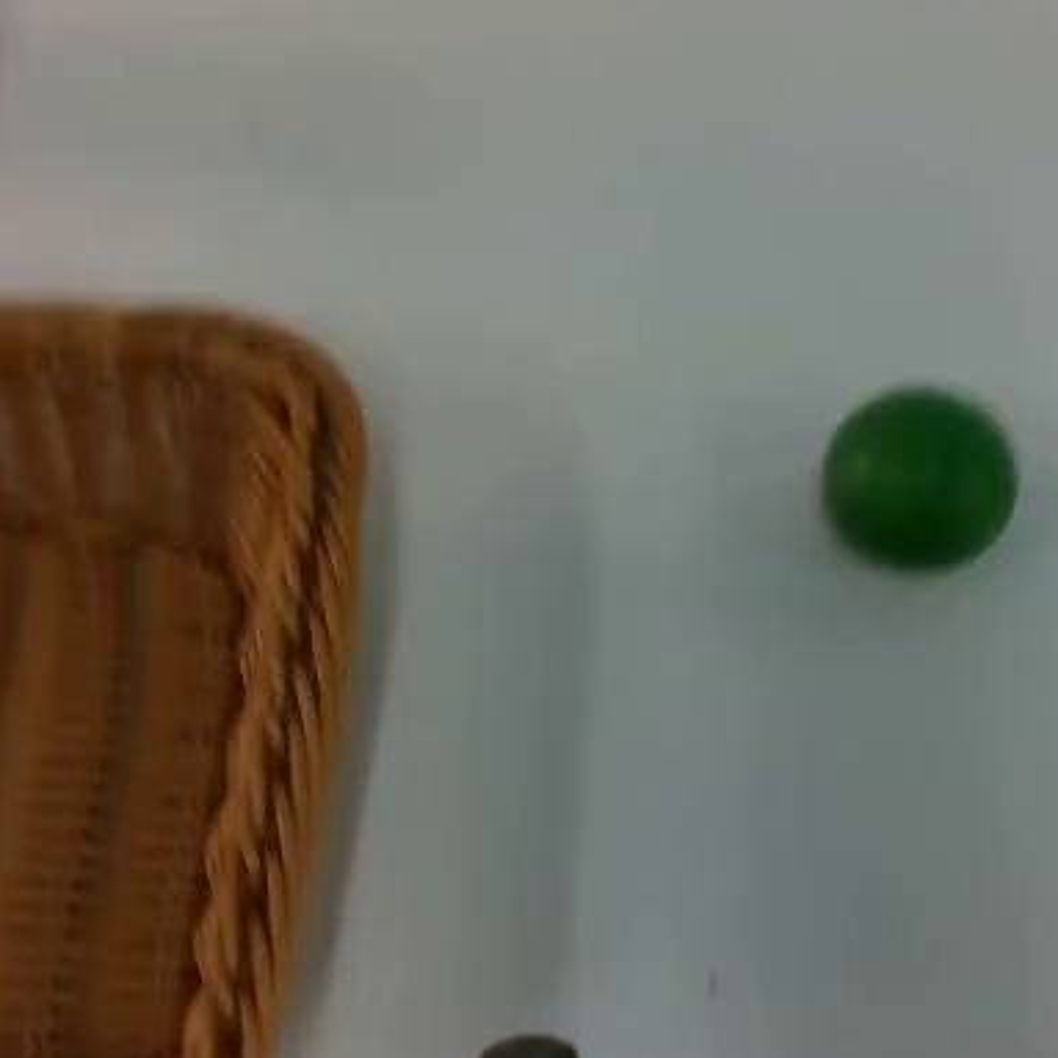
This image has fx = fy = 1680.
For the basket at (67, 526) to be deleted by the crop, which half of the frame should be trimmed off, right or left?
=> left
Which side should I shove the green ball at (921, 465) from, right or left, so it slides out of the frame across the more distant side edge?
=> right
